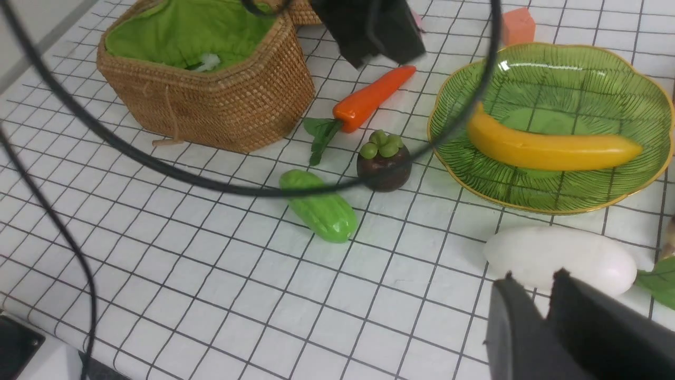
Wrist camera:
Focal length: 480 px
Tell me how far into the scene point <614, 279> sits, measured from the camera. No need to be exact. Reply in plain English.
Maybe 0.41 m.
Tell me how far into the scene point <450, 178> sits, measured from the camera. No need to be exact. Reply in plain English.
Maybe 0.55 m.
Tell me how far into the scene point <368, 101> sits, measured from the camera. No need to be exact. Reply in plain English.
Maybe 0.61 m.
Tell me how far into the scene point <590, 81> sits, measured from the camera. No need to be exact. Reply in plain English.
Maybe 0.57 m.
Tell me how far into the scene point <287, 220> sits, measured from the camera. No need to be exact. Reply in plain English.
Maybe 0.56 m.
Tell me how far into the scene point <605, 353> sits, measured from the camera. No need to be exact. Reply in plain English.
Maybe 0.08 m.
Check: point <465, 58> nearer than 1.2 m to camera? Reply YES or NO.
YES.
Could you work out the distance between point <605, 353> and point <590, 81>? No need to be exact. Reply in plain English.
My estimate is 0.57 m.
